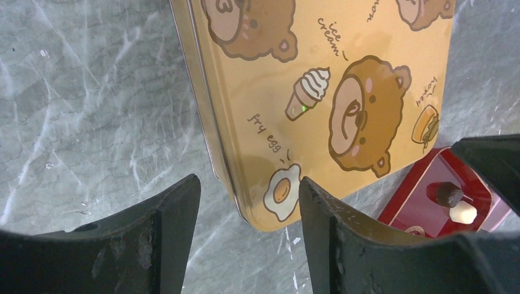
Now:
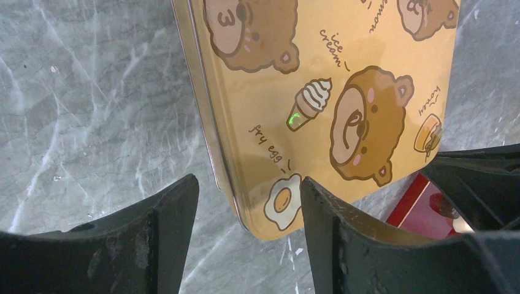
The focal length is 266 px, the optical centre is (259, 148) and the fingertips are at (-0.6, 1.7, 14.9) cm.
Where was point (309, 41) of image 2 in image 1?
[308, 29]
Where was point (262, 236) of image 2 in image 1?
[261, 227]
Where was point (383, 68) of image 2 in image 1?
[381, 58]
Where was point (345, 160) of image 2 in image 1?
[344, 150]
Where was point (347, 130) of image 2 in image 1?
[345, 120]
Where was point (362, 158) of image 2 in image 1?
[360, 149]
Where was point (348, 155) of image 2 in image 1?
[347, 146]
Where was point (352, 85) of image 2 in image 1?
[350, 75]
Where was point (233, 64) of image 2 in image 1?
[232, 51]
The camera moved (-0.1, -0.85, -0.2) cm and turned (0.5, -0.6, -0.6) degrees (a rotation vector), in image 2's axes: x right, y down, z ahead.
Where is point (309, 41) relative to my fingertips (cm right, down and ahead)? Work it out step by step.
In image 1: (308, 29)
Lens distortion: small
Corrected for the turn = (308, 29) rotated by (-0.5, 0.6, 0.6) degrees = (312, 32)
Shift in y = 32 - 41 = -9 px, too small to triangulate
Estimated depth: about 14.6 cm
Right of the camera = (x - centre x) * depth / focal length = (309 - 259) * 14.6 / 266 = 2.7 cm
Down from the camera = (y - centre y) * depth / focal length = (41 - 148) * 14.6 / 266 = -5.9 cm
Offset = (right, down, depth) - fingertips = (2.7, -5.9, 14.6) - (-0.6, 1.7, 14.9) = (3.3, -7.6, -0.3) cm
Between the fingers? no
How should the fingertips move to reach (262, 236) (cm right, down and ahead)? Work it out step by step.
In image 1: (261, 227)
Lens distortion: small
Corrected for the turn = (261, 227) rotated by (-0.5, 0.6, 0.6) degrees = (263, 230)
Shift in y = 230 - 236 = -6 px, too small to triangulate
Estimated depth: about 16.5 cm
Right of the camera = (x - centre x) * depth / focal length = (262 - 259) * 16.5 / 266 = 0.2 cm
Down from the camera = (y - centre y) * depth / focal length = (236 - 148) * 16.5 / 266 = 5.5 cm
Offset = (right, down, depth) - fingertips = (0.2, 5.5, 16.5) - (-0.6, 1.7, 14.9) = (0.8, 3.8, 1.6) cm
Between the fingers? no
